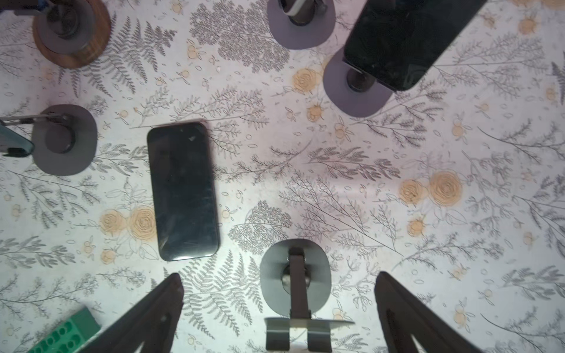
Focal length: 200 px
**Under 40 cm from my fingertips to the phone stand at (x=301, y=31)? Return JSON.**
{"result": true}

